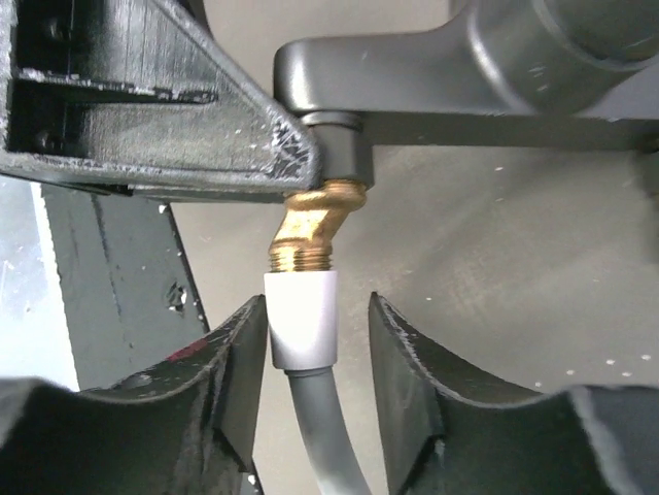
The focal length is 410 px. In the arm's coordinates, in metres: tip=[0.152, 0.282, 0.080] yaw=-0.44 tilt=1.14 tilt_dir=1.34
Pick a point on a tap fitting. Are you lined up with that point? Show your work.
Tap fitting: at (301, 248)
Going straight down, the gripper lands at: (319, 305)
Error right in the image ~ 0.009 m, after correcting for the viewing angle (in raw pixels, the point is left of the landing spot)
Error up in the image ~ 0.014 m
Image right, in the arm's axes = (cos(yaw), sin(yaw)) = (cos(-0.44), sin(-0.44)) = (0.905, -0.426)
Image up, in the arm's axes = (-sin(yaw), cos(yaw)) = (0.426, 0.905)
Move = error right * image right + error up * image up = 0.009 * (0.905, -0.426) + 0.014 * (0.426, 0.905) = (0.014, 0.009) m
New position = tip + move = (0.152, 0.282) + (0.014, 0.009) = (0.166, 0.291) m
Length of the move = sqrt(0.014**2 + 0.009**2) = 0.017 m
Lined up (within 0.02 m)? 0.017 < 0.02, so yes
